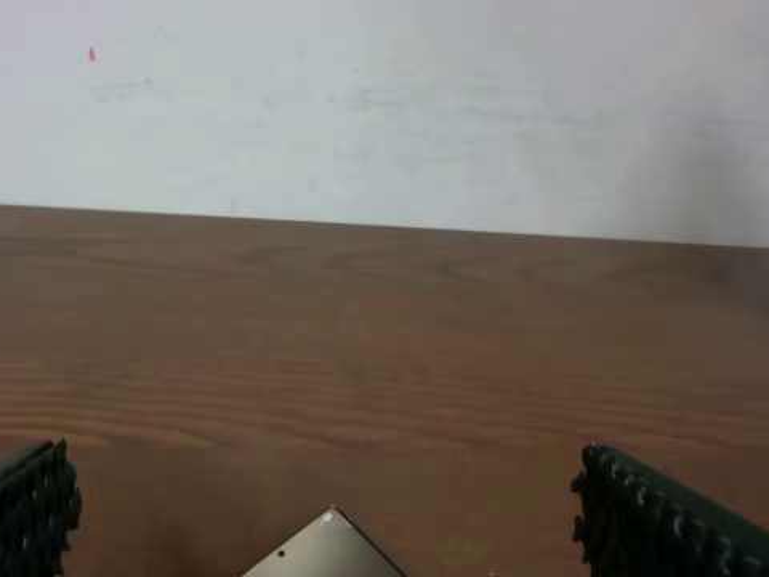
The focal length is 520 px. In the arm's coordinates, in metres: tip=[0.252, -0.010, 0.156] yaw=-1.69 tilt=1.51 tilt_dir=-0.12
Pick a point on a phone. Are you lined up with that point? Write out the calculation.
Phone: pixel (330, 552)
Going straight down, the gripper lands: below the picture
Error right in the picture ≈ 0.014 m
Error up in the picture ≈ 0.090 m
Picture right, in the arm's axes = (cos(yaw), sin(yaw)) = (cos(-1.69), sin(-1.69)) = (-0.119, -0.993)
Picture up, in the arm's axes = (-sin(yaw), cos(yaw)) = (0.993, -0.119)
Move = error right × picture right + error up × picture up = 0.014 × (-0.119, -0.993) + 0.090 × (0.993, -0.119) = (0.088, -0.025) m
Goal = tip + move = (0.252, -0.010) + (0.088, -0.025) = (0.340, -0.035) m
Length of the move = √(0.088² + (-0.025)²) = 0.091 m
Lined up (within 0.02 m)? 0.091 ≥ 0.02, so no
